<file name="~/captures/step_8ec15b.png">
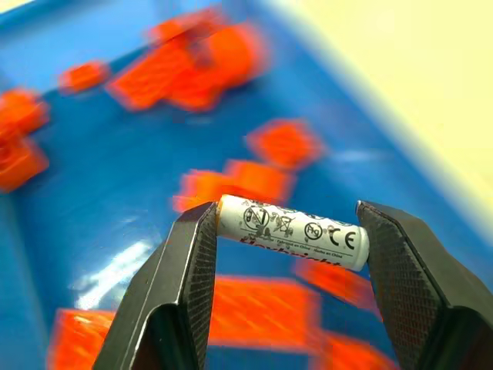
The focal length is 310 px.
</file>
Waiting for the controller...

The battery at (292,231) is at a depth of 9.4 centimetres.
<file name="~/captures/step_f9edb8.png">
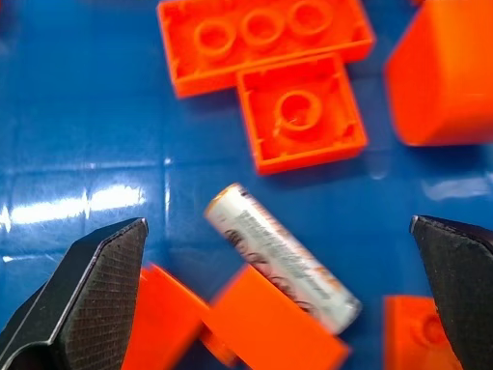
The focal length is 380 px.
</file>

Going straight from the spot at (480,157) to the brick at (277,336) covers 9.4 centimetres.
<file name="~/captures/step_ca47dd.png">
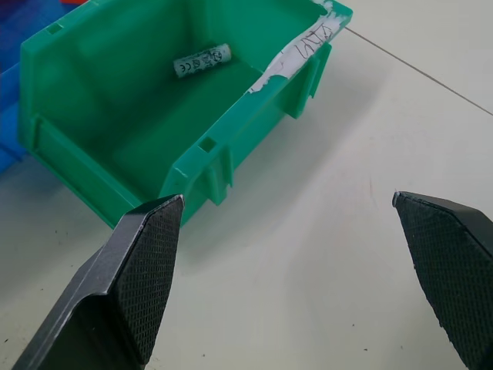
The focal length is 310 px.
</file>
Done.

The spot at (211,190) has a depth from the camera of 19.0 centimetres.
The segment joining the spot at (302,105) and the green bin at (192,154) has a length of 11.4 centimetres.
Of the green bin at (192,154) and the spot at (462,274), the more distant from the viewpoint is the green bin at (192,154).
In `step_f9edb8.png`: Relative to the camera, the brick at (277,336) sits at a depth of 9.9 centimetres.
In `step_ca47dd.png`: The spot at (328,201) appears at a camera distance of 21.5 centimetres.
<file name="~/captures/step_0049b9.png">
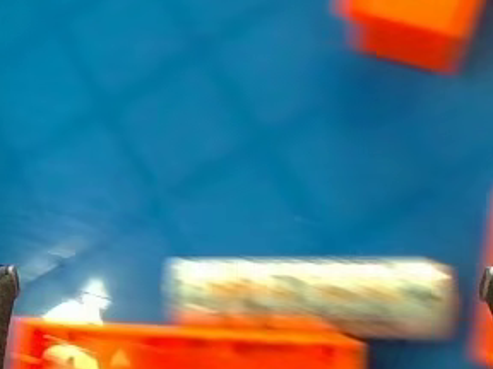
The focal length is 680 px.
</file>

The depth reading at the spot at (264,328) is 12.4 centimetres.
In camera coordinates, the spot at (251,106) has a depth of 15.7 centimetres.
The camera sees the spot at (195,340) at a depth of 11.9 centimetres.
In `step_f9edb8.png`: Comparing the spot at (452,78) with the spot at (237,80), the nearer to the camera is the spot at (452,78).
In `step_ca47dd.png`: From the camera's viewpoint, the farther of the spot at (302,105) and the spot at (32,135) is the spot at (302,105).
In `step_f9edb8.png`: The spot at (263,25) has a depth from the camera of 13.4 centimetres.
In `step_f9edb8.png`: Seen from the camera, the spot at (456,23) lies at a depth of 10.7 centimetres.
